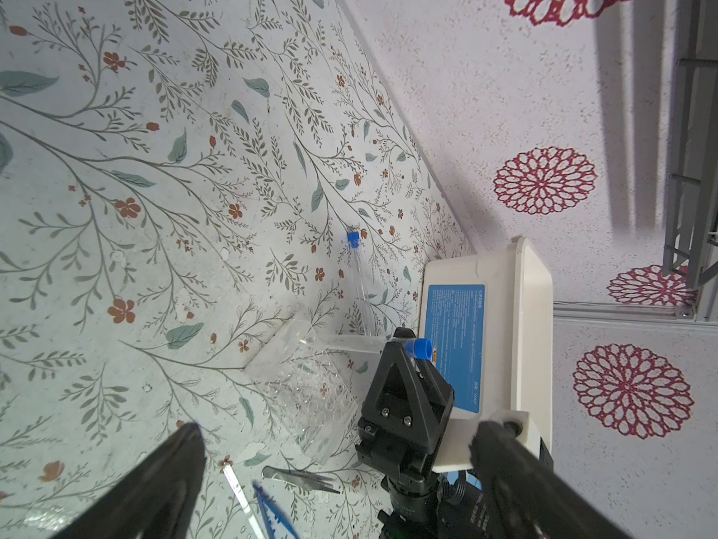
For the spot at (192,281) and the spot at (555,66), which is farther from the camera?
the spot at (555,66)

What depth would a depth sensor at the camera report for the spot at (123,127)?
22.8 cm

how far is the spot at (312,56) from the spot at (123,127) in real life
24.9 cm

How far is the spot at (390,397) from me, looking through this camera?
27.9 cm

